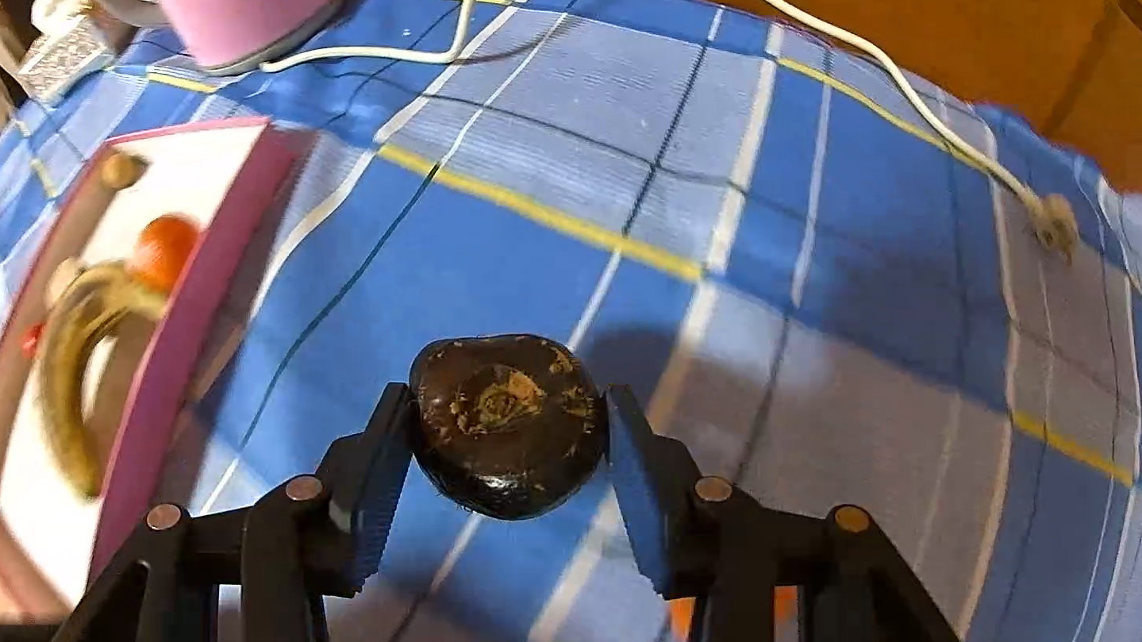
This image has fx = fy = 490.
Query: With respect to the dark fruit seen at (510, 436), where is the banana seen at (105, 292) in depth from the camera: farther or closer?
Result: farther
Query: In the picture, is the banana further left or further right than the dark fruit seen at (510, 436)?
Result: left
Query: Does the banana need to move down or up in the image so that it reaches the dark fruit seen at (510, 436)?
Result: down
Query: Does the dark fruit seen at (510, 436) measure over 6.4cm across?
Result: no
